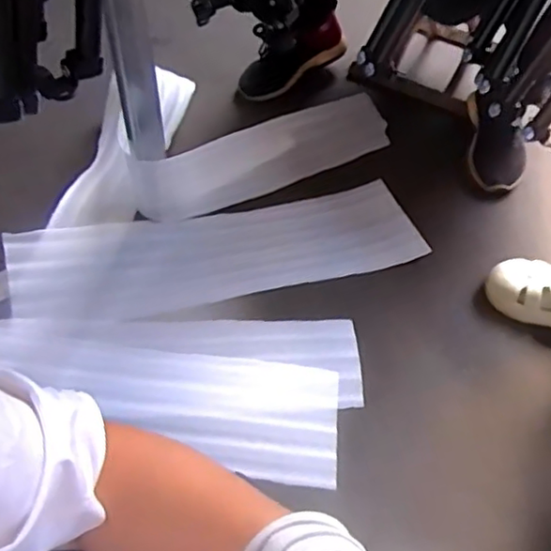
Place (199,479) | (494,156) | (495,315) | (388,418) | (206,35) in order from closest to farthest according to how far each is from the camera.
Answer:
(199,479) < (388,418) < (495,315) < (494,156) < (206,35)

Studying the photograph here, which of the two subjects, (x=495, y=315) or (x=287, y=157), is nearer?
(x=495, y=315)

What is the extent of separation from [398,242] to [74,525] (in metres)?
0.79

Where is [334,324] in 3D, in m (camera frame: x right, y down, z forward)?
(0.090, 0.075, 0.946)

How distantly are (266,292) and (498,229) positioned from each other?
0.42 metres

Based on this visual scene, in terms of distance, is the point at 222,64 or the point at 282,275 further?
the point at 222,64

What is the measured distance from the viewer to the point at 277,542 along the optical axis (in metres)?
0.24

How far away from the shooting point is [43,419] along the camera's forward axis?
31.7 cm

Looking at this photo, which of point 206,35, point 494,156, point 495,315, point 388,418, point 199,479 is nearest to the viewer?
point 199,479

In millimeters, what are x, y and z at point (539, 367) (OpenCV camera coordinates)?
(393, 137, 924)

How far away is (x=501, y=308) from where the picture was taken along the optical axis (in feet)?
3.15

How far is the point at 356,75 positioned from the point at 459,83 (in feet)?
0.68

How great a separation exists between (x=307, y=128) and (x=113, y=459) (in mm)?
894

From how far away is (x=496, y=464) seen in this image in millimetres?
848

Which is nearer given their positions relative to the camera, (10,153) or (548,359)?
(548,359)

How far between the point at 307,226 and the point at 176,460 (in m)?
0.75

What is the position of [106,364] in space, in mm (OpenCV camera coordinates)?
(-233, 123, 849)

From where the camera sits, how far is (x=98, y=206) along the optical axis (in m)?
1.02

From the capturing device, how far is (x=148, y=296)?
3.116 feet

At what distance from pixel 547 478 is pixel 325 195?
1.849ft

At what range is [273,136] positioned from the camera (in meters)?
1.11

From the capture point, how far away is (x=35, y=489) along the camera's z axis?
0.29 m

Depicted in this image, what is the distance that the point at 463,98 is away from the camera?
4.030 ft
